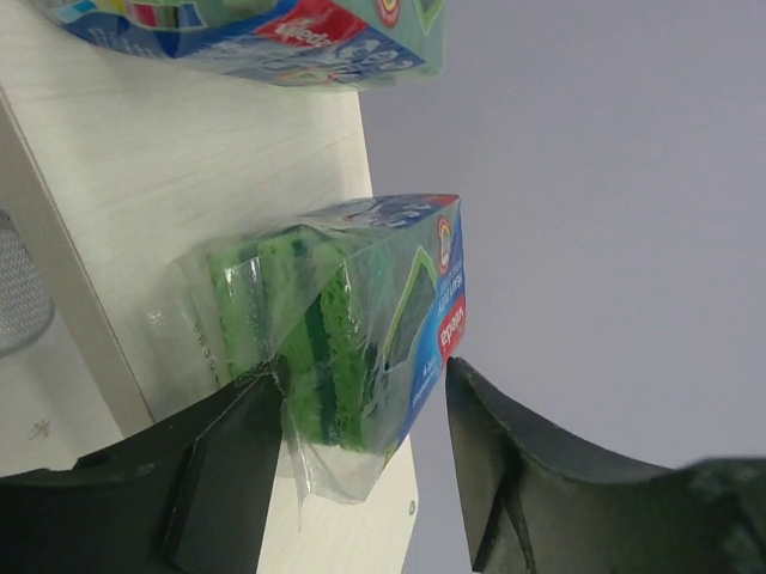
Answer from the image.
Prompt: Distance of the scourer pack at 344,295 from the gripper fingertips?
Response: 3.7 cm

